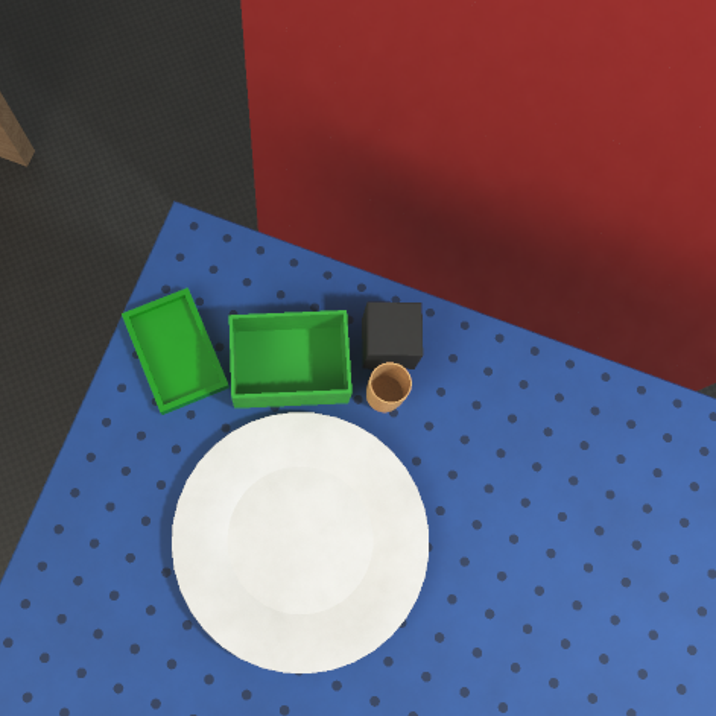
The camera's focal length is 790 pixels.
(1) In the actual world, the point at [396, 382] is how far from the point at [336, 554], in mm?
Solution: 181 millimeters.
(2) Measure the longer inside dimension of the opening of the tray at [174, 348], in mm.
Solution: 100 millimeters.
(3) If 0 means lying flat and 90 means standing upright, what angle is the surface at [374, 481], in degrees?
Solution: 13°.
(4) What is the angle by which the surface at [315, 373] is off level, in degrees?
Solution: 0°.
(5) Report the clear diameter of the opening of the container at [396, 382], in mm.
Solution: 38 millimeters.
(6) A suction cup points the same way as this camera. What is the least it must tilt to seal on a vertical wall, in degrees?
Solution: 74°.
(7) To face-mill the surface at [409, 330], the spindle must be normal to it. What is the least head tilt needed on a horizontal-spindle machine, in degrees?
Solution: 90°.
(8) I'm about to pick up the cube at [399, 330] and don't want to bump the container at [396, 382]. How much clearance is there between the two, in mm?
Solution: 7 millimeters.
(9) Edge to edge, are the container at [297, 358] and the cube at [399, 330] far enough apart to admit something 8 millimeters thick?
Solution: Yes.
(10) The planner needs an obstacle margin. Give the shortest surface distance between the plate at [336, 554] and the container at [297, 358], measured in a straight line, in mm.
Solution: 10 millimeters.
